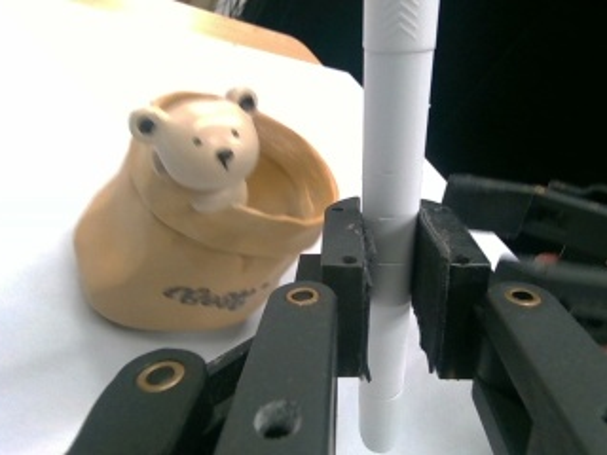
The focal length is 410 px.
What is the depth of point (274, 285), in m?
0.176
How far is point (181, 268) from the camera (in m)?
0.141
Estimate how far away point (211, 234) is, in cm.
13.2
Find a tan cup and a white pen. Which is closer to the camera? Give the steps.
Tan cup: at (183, 268), depth ≈ 14.1 cm
White pen: at (401, 21), depth ≈ 8.1 cm
Depths: 8.1 < 14.1
Closer to the camera: white pen
